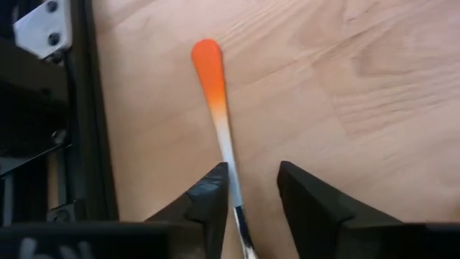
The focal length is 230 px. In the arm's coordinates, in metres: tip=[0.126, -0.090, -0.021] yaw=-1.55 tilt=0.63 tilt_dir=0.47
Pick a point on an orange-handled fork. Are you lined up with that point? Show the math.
Orange-handled fork: pixel (215, 114)
Where the gripper would land if lowered straight down: (253, 172)
Offset right in the image ≈ -0.018 m
Offset up in the image ≈ 0.029 m
Image right, in the arm's axes = (cos(yaw), sin(yaw)) = (cos(-1.55), sin(-1.55)) = (0.021, -1.000)
Image up, in the arm's axes = (-sin(yaw), cos(yaw)) = (1.000, 0.021)
Move = offset right × image right + offset up × image up = -0.018 × (0.021, -1.000) + 0.029 × (1.000, 0.021) = (0.029, 0.019) m
Goal = tip + move = (0.126, -0.090) + (0.029, 0.019) = (0.155, -0.071) m
Length of the move = √(0.029² + 0.019²) = 0.035 m
Lined up (within 0.02 m)? 0.035 ≥ 0.02, so no
